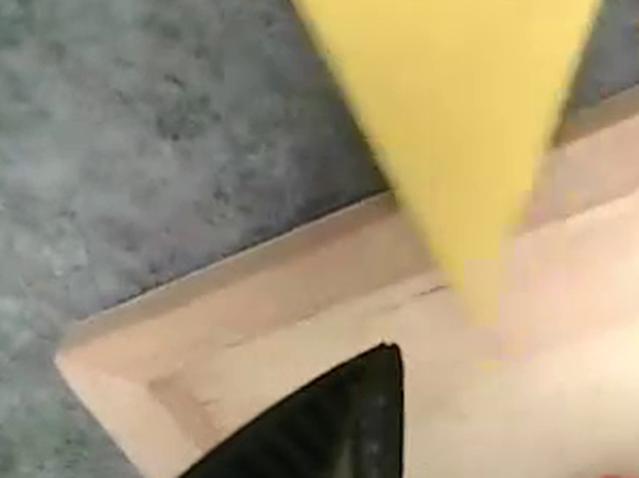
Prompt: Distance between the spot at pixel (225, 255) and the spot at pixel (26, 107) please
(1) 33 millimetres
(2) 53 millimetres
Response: (1) 33 millimetres

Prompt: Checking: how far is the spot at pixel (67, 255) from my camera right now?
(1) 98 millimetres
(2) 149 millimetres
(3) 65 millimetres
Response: (2) 149 millimetres

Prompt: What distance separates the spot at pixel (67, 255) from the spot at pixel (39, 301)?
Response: 10 millimetres

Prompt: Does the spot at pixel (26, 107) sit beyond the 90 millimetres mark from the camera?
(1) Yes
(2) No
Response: (1) Yes

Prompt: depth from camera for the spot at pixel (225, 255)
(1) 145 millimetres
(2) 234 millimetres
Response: (1) 145 millimetres

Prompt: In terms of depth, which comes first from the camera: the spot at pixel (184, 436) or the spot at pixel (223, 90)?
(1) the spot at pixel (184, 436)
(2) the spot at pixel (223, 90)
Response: (2) the spot at pixel (223, 90)

